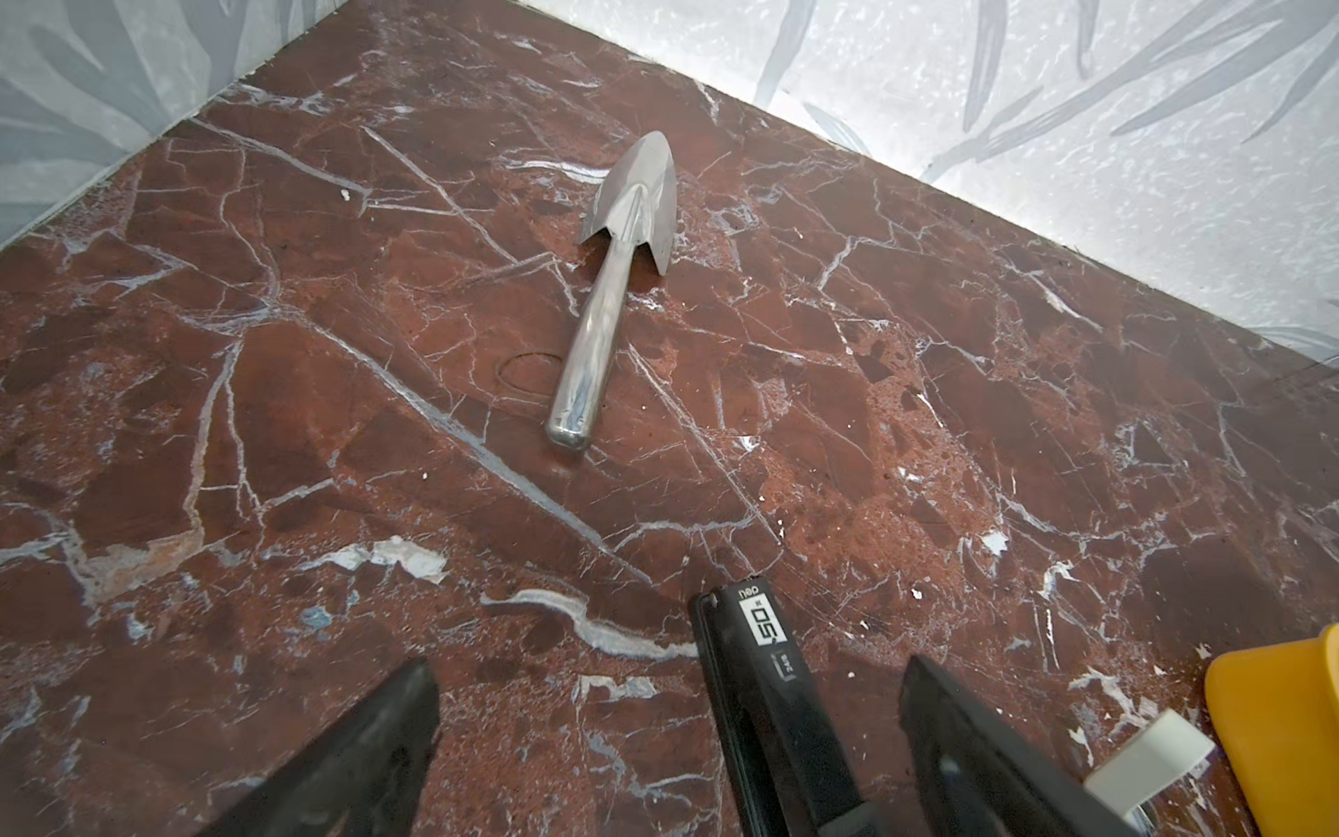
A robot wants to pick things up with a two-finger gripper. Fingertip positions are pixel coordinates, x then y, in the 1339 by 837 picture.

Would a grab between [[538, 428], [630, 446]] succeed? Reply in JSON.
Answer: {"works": false, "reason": "off_balance"}

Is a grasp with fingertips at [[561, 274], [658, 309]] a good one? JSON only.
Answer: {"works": true}

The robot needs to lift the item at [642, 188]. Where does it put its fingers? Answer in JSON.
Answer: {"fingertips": [[566, 264], [659, 302]]}

